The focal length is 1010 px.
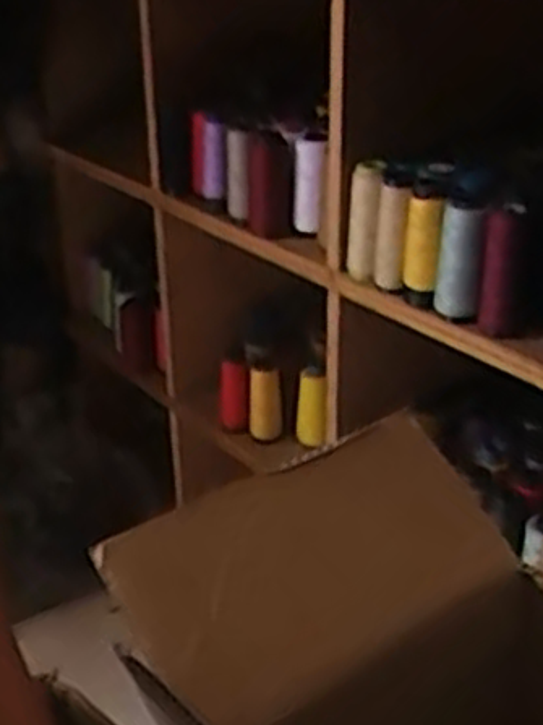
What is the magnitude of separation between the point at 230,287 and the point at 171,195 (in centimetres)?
15.1

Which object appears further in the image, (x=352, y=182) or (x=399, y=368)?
(x=399, y=368)

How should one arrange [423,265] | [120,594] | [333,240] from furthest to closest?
1. [333,240]
2. [423,265]
3. [120,594]

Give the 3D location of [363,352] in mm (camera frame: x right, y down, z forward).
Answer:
(106, -11, 1180)

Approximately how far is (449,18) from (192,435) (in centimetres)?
73.0

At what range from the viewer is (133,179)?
1.295 meters

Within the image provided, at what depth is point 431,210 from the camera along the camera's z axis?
3.020ft

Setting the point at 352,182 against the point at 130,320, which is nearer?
the point at 352,182

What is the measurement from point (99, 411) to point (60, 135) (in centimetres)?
45.8

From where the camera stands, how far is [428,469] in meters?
0.584

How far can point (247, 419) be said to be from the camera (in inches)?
52.34

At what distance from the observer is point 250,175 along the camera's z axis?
112.1 centimetres

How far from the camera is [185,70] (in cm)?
114.4

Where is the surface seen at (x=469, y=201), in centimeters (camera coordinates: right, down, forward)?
(17.4, -14.2, 91.1)

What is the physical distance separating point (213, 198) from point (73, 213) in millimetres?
475

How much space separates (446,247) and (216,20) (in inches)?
14.90

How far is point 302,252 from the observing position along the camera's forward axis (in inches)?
43.15

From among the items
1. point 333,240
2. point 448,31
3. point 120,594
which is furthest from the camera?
point 333,240

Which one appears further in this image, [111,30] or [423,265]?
[111,30]

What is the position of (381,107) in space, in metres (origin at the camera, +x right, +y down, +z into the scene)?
(0.100, -0.233, 0.937)

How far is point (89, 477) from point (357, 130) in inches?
34.93

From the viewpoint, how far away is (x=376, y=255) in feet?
3.274

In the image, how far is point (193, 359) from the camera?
1363mm
